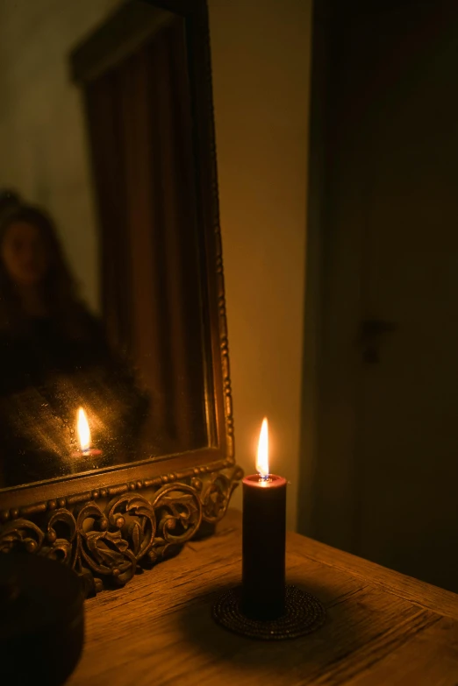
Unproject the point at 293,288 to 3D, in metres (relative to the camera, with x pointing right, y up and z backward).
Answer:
(0.14, 0.12, -1.18)

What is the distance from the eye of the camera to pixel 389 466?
3.78 ft

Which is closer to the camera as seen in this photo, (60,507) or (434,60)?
(60,507)

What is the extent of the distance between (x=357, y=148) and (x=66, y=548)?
982mm

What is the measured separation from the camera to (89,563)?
0.72 m

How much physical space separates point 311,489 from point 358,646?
0.66 meters

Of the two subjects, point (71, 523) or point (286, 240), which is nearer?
point (71, 523)

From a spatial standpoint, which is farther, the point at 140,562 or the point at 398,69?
the point at 398,69

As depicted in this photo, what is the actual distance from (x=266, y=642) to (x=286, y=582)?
15 cm

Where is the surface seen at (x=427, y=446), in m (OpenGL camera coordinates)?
(0.39, -0.21, -1.08)

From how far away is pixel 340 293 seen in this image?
1234mm

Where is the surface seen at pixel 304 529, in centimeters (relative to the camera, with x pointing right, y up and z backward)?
(18, -43, -126)

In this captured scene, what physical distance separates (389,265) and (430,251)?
0.32 ft

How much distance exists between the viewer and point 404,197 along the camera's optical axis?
111 centimetres

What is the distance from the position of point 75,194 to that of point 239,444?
1.86 feet

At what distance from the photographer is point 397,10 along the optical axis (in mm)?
1103

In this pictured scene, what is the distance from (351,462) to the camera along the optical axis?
122 cm

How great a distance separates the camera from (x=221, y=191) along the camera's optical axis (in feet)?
3.39

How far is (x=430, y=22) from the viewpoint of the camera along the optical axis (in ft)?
3.41

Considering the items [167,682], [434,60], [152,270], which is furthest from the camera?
[434,60]

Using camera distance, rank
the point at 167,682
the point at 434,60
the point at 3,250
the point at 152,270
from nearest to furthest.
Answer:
1. the point at 167,682
2. the point at 3,250
3. the point at 152,270
4. the point at 434,60

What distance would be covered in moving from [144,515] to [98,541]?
0.07 m

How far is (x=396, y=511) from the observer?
3.74ft
